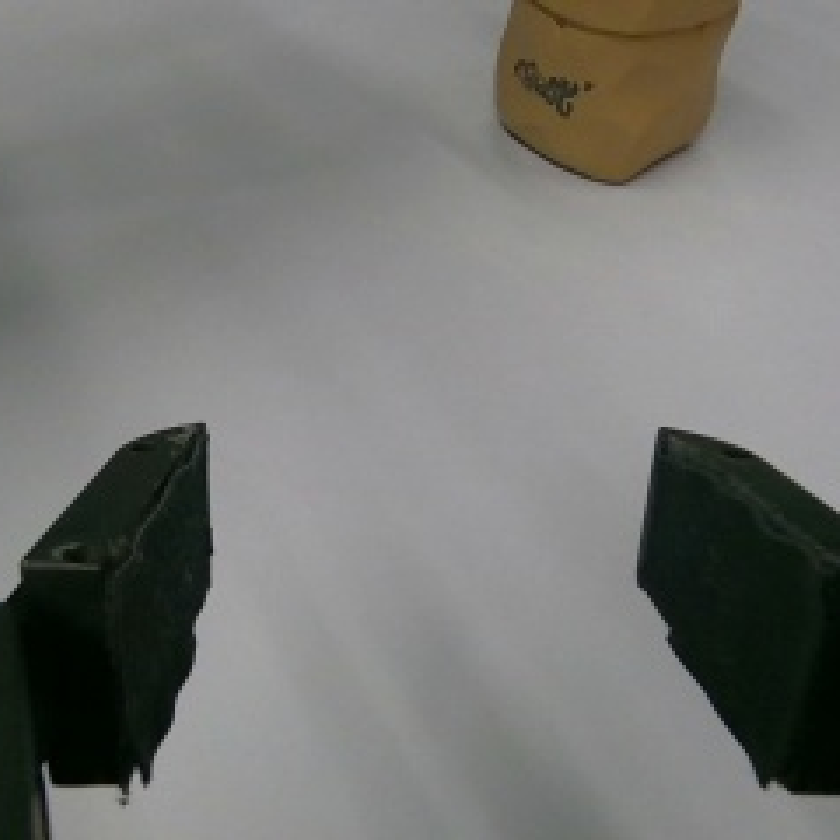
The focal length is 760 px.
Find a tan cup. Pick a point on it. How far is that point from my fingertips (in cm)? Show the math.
Where the fingertips would meet: pixel (412, 464), depth: about 11.2 cm
Tan cup: pixel (603, 92), depth: about 26.8 cm
Ahead = object depth - fingertip depth = 26.8 - 11.2 = 15.6 cm
Right of the fingertips: about 8.0 cm
Down from the fingertips: about -12.2 cm
Distance = sqrt(ahead^2 + right^2 + down^2) = sqrt(15.6^2 + 8.0^2 + (-12.2)^2) = 21.4 cm
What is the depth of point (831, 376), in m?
0.227
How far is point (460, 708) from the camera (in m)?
0.180
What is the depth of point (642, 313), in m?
0.251
